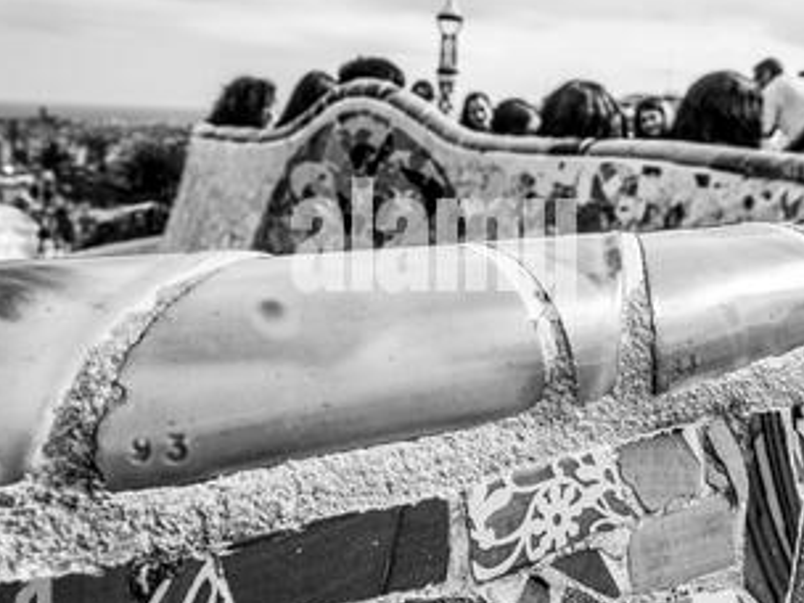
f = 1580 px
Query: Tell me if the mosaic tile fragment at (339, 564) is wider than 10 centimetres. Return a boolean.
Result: False
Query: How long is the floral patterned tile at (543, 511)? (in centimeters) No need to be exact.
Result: 9 centimetres.
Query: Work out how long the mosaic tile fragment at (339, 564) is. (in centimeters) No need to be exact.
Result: 12 centimetres.
